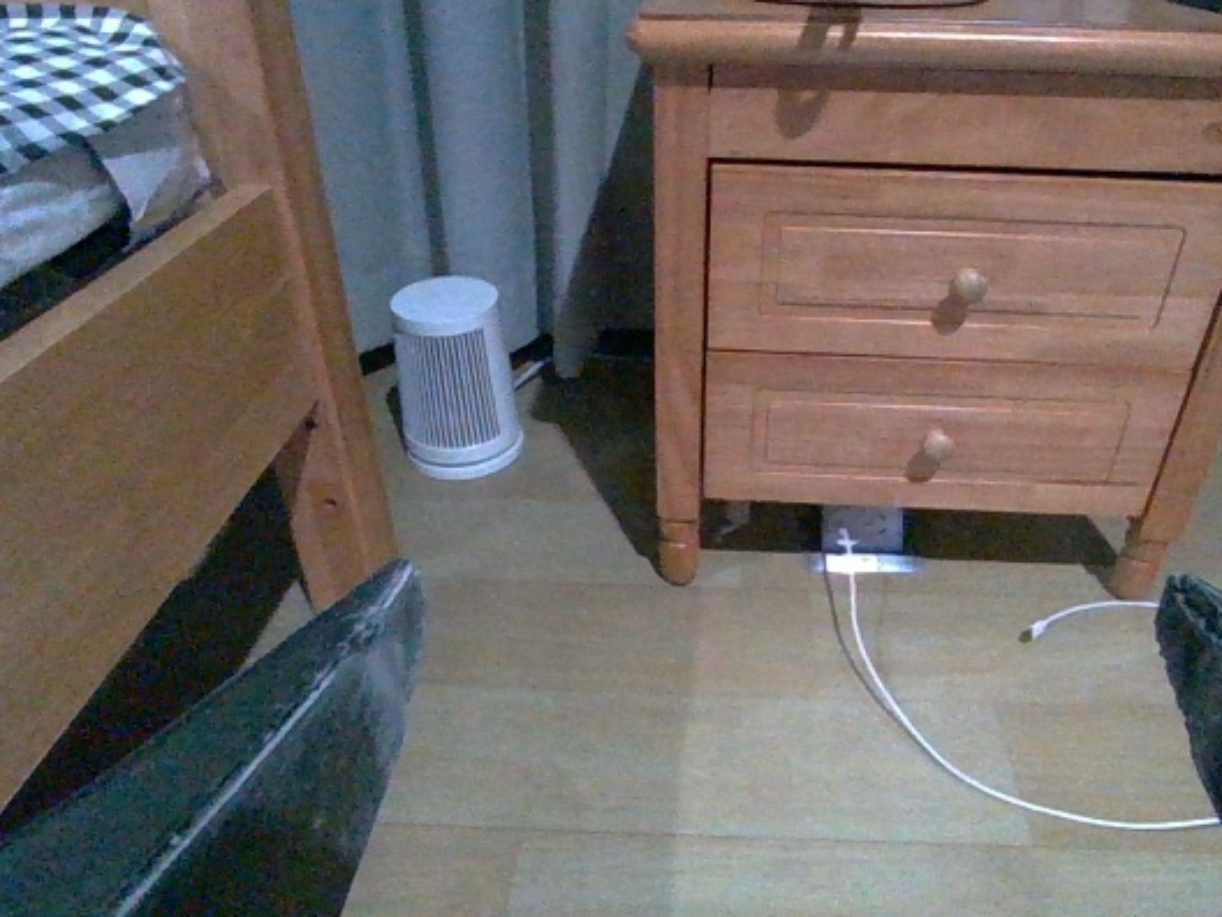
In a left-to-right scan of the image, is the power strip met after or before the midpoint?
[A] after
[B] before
A
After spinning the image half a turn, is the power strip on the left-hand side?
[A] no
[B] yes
B
